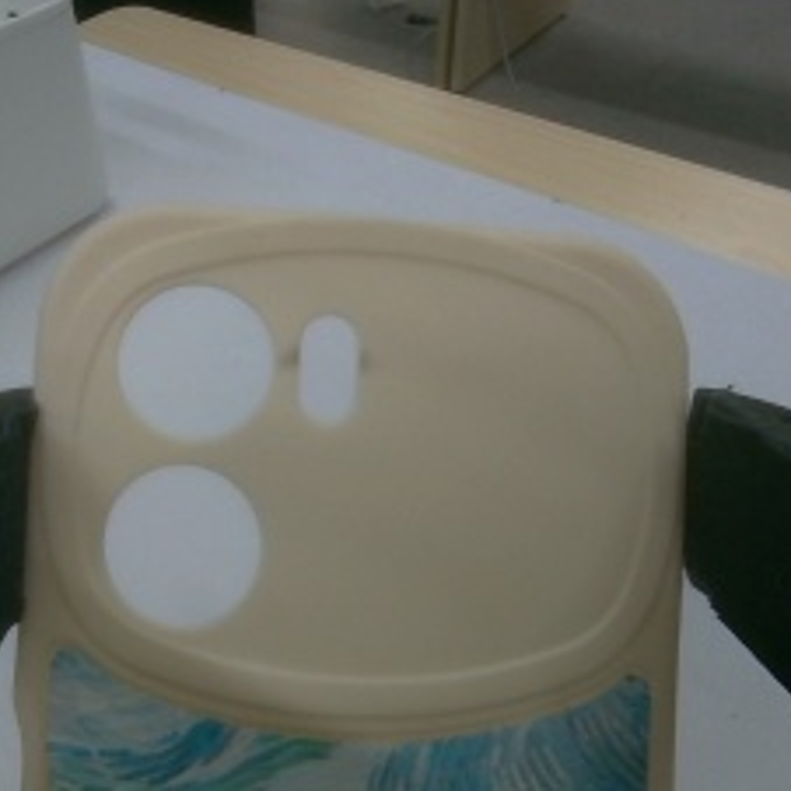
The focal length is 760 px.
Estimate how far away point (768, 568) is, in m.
0.076
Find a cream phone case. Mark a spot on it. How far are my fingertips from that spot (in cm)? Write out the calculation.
Where the fingertips would meet: at (352, 416), depth ≈ 11.2 cm
Cream phone case: at (351, 551), depth ≈ 8.2 cm
Ahead = object depth − fingertip depth = 8.2 − 11.2 = -3.0 cm
Right of the fingertips ≈ -0.2 cm
Down from the fingertips ≈ 1.3 cm
Straight-line distance = √(ahead² + right² + down²) = √((-3.0)² + (-0.2)² + 1.3²) = 3.3 cm
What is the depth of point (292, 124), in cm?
38.8
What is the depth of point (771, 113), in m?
1.609
